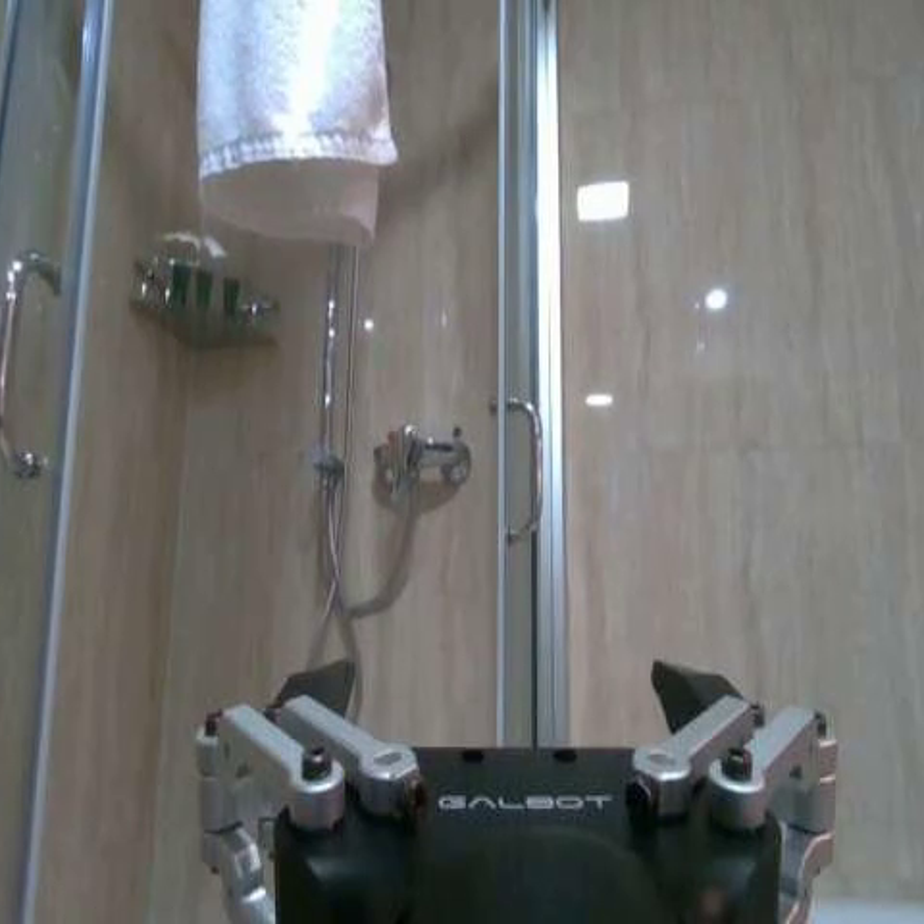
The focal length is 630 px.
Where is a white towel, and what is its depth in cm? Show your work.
Position in the image: (293, 95)
Opposite edges: (199, 122), (389, 122)
Apparent size = 389 - 199 = 190 px
Actual size ≈ 16.2 cm
Distance from the camera = focal length × actual size / apparent size = 630 × 16.2 / 190 = 53.7 cm
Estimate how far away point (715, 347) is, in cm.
124.2
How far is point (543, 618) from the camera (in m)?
0.90
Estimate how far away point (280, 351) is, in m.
1.45
